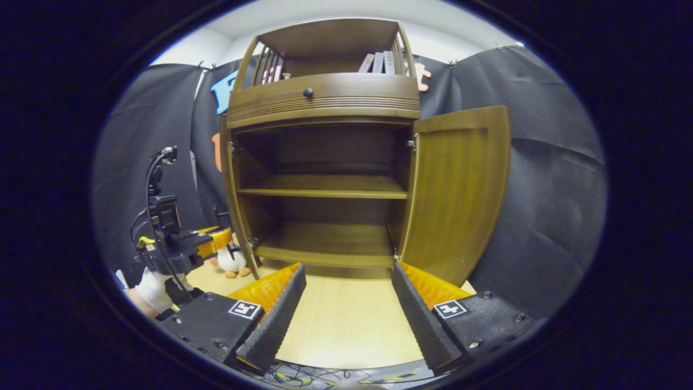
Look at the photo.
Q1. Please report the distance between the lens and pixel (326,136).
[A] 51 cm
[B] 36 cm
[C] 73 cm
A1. [C]

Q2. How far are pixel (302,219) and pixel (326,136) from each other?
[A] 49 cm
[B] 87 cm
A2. [A]

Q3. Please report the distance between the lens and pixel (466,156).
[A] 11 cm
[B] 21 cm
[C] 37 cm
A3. [B]

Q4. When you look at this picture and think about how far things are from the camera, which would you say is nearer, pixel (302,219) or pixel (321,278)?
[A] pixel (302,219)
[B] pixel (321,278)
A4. [B]

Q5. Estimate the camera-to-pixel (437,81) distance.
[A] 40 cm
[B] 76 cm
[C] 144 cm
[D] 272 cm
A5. [B]

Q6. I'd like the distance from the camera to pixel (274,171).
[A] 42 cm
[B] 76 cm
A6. [B]

